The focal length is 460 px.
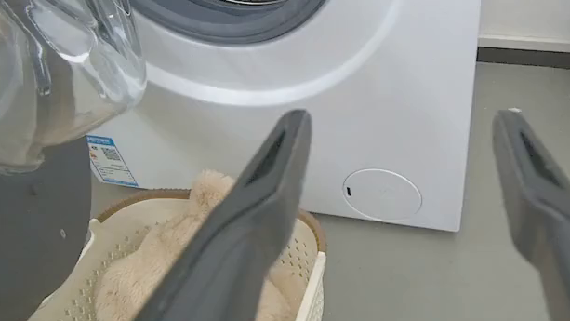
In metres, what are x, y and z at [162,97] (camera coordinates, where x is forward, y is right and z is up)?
(0.657, -0.160, 0.087)

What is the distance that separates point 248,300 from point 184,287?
1.1 cm

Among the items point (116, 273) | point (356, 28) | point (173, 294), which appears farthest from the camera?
point (116, 273)

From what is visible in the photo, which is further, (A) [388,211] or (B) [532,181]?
(A) [388,211]

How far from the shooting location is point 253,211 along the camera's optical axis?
0.292 feet

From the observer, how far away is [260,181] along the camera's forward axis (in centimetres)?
9.5

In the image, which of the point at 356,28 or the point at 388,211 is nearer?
the point at 356,28

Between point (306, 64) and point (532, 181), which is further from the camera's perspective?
point (306, 64)

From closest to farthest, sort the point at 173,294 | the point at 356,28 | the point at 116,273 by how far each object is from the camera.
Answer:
the point at 173,294 < the point at 356,28 < the point at 116,273

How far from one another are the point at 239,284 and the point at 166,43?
57.6 centimetres

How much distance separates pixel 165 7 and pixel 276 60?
0.15m

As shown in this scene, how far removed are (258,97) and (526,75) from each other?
654 mm

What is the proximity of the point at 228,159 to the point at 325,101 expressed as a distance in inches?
7.98

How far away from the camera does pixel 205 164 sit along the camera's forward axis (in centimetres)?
72.7

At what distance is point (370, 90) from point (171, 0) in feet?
0.90

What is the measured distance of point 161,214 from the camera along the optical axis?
2.135ft

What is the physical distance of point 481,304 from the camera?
593mm

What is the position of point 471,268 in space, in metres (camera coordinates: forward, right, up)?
(0.632, 0.262, -0.155)

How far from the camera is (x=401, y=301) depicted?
623 millimetres

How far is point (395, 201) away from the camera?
639 millimetres

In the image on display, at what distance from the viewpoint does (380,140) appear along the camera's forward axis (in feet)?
1.87

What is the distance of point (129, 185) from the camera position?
0.84 m

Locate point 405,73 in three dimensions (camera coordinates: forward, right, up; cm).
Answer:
(48.4, 13.1, 9.6)
